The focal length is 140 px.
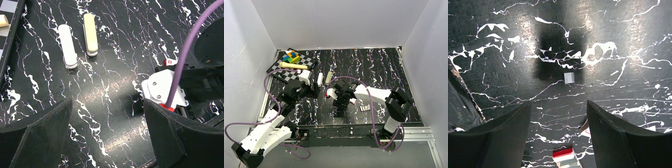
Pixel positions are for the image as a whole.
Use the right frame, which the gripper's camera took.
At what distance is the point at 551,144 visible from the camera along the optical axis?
237 millimetres

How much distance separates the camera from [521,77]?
180 mm

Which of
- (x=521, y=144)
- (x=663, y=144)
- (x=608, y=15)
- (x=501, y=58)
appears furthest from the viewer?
(x=501, y=58)

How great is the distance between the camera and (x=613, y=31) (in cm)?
15.4

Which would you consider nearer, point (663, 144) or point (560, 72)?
point (663, 144)

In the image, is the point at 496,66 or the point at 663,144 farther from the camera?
the point at 496,66

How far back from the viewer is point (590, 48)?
6.39 inches

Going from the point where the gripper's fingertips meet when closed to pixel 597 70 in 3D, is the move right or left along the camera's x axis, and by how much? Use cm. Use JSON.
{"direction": "right", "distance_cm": 4.8}

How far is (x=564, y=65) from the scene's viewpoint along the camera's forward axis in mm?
172

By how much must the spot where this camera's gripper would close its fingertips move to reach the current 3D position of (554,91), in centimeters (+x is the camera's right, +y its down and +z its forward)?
(-0.6, -1.1, 4.0)

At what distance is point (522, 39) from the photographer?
159mm

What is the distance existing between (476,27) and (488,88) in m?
0.078

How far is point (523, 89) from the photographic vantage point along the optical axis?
188 millimetres

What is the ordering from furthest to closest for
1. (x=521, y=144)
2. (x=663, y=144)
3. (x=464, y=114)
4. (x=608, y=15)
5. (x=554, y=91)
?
(x=464, y=114)
(x=554, y=91)
(x=608, y=15)
(x=521, y=144)
(x=663, y=144)

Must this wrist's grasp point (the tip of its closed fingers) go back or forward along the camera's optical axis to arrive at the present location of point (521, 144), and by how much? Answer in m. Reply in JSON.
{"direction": "back", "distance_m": 0.038}

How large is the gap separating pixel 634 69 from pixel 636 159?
0.143m

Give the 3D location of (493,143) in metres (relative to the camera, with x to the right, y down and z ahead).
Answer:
(-0.032, 0.027, 0.065)

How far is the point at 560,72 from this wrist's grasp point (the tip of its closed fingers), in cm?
4.6

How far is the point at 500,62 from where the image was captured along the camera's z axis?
17.1cm

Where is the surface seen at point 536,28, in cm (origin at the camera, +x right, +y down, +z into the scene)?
(-2.7, -6.4, 15.3)

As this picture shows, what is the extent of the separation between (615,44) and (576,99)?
0.283ft

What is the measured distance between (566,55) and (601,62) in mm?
44

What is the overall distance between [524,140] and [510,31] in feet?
0.386

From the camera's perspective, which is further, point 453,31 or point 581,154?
point 581,154

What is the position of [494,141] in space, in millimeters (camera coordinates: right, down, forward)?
(-32, 27, 66)

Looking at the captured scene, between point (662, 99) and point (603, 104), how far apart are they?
84 millimetres

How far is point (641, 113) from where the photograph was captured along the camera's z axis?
206 mm
